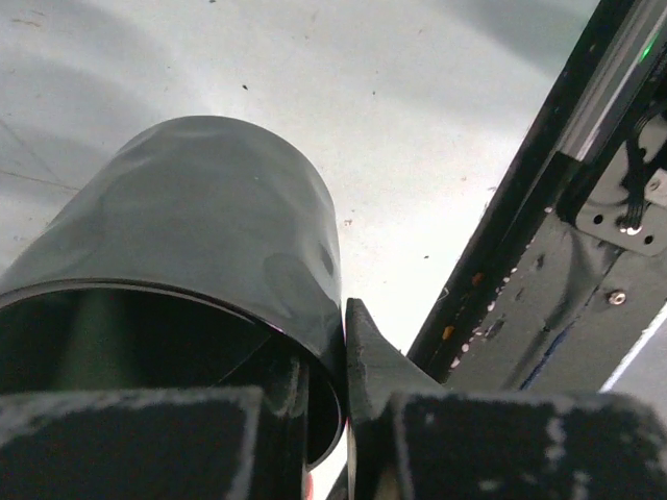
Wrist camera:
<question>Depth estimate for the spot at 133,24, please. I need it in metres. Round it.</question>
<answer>0.19 m.</answer>
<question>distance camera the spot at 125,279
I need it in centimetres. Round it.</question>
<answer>8 cm.</answer>
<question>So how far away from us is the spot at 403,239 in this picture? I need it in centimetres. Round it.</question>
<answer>25 cm.</answer>
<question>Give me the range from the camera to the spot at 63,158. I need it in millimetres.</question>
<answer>208 mm.</answer>
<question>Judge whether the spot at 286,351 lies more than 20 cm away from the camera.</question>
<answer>No.</answer>
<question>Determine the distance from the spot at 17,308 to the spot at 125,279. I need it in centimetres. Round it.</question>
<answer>6 cm.</answer>
